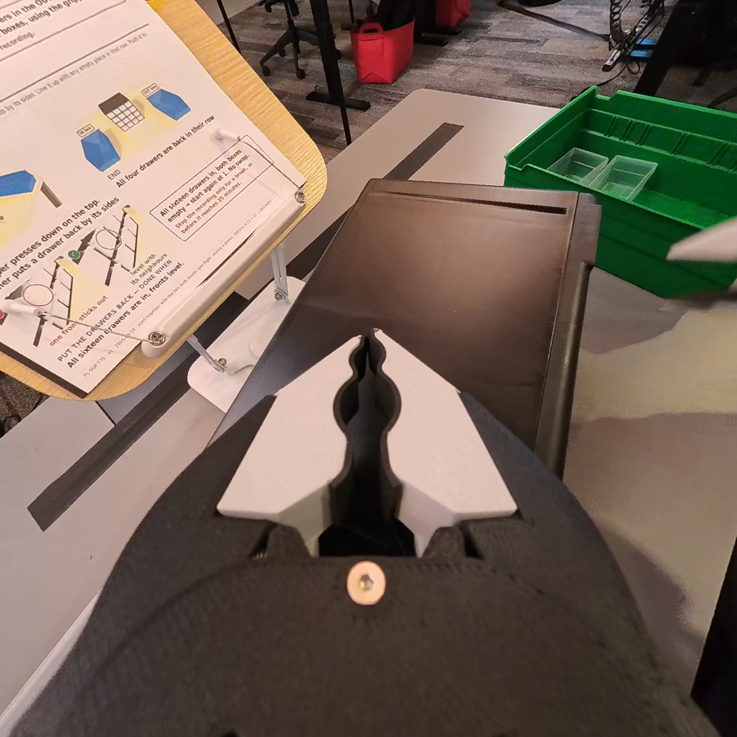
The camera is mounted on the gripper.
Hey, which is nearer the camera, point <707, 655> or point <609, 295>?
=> point <707, 655>
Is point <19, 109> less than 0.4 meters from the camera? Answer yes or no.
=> yes
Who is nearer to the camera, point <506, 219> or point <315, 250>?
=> point <506, 219>
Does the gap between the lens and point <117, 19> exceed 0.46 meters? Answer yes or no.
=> no
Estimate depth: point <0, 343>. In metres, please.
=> approximately 0.217 meters
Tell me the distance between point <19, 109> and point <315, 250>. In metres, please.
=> approximately 0.349 meters
